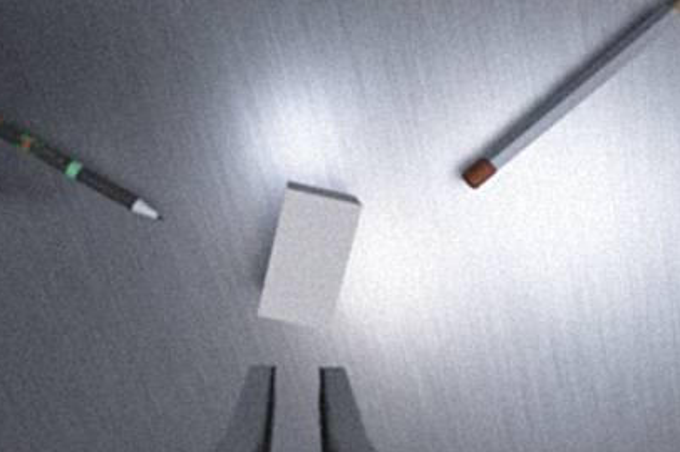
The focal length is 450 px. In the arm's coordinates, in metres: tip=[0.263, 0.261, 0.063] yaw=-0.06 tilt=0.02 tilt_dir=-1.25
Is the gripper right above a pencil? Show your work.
Pencil: at (582, 87)
Where the gripper would land: (298, 254)
Offset right in the image ~ 0.117 m
Offset up in the image ~ 0.071 m
Image right, in the arm's axes = (cos(yaw), sin(yaw)) = (cos(-0.06), sin(-0.06)) = (0.998, -0.060)
Image up, in the arm's axes = (-sin(yaw), cos(yaw)) = (0.060, 0.998)
Move = offset right * image right + offset up * image up = 0.117 * (0.998, -0.060) + 0.071 * (0.060, 0.998) = (0.121, 0.064) m
Target = tip + move = (0.263, 0.261) + (0.121, 0.064) = (0.384, 0.325) m
Length of the move = sqrt(0.121**2 + 0.064**2) = 0.137 m
Lined up (within 0.02 m)? 0.137 >= 0.02, so no
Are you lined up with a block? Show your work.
Block: at (310, 255)
Where the gripper would land: (298, 254)
Offset right in the image ~ 0.005 m
Offset up in the image ~ 0.000 m
Image right, in the arm's axes = (cos(yaw), sin(yaw)) = (cos(-0.06), sin(-0.06)) = (0.998, -0.060)
Image up, in the arm's axes = (-sin(yaw), cos(yaw)) = (0.060, 0.998)
Move = offset right * image right + offset up * image up = 0.005 * (0.998, -0.060) + 0.000 * (0.060, 0.998) = (0.005, 0.000) m
Target = tip + move = (0.263, 0.261) + (0.005, 0.000) = (0.268, 0.261) m
Length of the move = sqrt(0.005**2 + 0.000**2) = 0.005 m
Lined up (within 0.02 m)? 0.005 < 0.02, so yes
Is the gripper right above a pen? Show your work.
Pen: at (64, 164)
Where the gripper would land: (298, 254)
Offset right in the image ~ -0.103 m
Offset up in the image ~ 0.035 m
Image right, in the arm's axes = (cos(yaw), sin(yaw)) = (cos(-0.06), sin(-0.06)) = (0.998, -0.060)
Image up, in the arm's axes = (-sin(yaw), cos(yaw)) = (0.060, 0.998)
Move = offset right * image right + offset up * image up = -0.103 * (0.998, -0.060) + 0.035 * (0.060, 0.998) = (-0.101, 0.041) m
Target = tip + move = (0.263, 0.261) + (-0.101, 0.041) = (0.162, 0.302) m
Length of the move = sqrt((-0.101)**2 + 0.041**2) = 0.109 m
Lined up (within 0.02 m)? 0.109 >= 0.02, so no
